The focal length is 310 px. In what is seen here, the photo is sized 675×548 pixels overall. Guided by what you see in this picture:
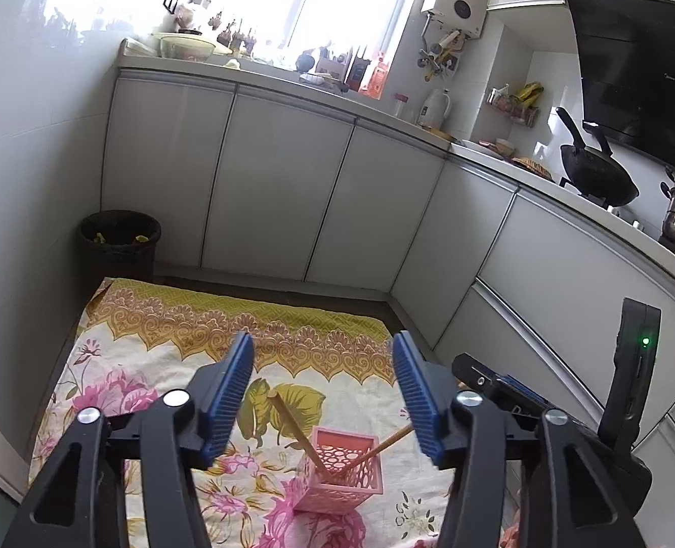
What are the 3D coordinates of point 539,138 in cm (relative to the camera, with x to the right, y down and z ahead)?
(103.1, -66.7, 122.5)

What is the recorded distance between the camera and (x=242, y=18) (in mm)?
1083

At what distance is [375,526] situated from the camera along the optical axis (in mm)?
301

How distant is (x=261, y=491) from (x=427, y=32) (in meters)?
1.909

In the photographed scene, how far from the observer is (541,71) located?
1.149 m

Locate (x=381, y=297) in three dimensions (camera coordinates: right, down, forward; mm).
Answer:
(201, 106, 1427)

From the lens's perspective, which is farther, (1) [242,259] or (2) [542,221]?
(1) [242,259]

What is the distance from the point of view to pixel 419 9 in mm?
1182

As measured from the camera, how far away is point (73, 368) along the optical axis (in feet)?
1.036

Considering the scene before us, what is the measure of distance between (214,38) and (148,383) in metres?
1.479

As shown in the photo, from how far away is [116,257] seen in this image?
2.119 ft

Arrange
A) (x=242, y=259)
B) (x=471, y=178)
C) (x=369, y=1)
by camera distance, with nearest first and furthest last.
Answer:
(x=471, y=178)
(x=242, y=259)
(x=369, y=1)

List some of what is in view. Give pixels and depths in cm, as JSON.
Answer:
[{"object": "floral cloth", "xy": [132, 375], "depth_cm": 36.0}]

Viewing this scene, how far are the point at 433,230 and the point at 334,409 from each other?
2.920 ft

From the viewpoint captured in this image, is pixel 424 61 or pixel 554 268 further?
pixel 424 61

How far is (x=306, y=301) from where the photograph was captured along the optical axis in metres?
1.248

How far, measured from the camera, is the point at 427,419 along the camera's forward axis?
9.0cm

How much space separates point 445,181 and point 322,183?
1.588 feet
